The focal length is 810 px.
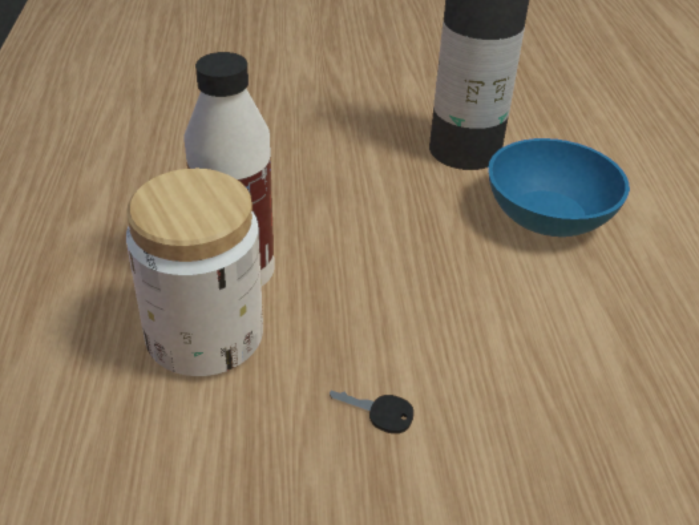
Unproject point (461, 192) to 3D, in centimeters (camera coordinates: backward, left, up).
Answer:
(-63.7, -8.7, 5.5)

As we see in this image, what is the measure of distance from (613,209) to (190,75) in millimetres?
412

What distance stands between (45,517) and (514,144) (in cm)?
41.3

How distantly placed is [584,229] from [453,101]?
0.459ft

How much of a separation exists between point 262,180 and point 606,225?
0.271 meters

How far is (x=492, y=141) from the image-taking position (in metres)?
0.645

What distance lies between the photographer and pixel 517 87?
2.496 ft

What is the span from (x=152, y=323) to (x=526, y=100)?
43.3 cm

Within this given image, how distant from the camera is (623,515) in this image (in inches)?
17.11

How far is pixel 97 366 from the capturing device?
49.3 centimetres

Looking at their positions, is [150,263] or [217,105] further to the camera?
[217,105]

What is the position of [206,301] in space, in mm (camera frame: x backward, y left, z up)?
(-443, 79, -21)

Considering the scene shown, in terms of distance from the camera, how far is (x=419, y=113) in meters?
0.721

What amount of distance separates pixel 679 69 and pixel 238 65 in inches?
20.26

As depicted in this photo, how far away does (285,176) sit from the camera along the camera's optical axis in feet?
2.118

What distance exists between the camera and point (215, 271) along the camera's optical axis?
43.2 cm

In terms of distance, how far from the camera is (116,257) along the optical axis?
567mm

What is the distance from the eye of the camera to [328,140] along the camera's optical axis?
686 millimetres

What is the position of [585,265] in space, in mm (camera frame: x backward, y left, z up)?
(-578, -164, -1)
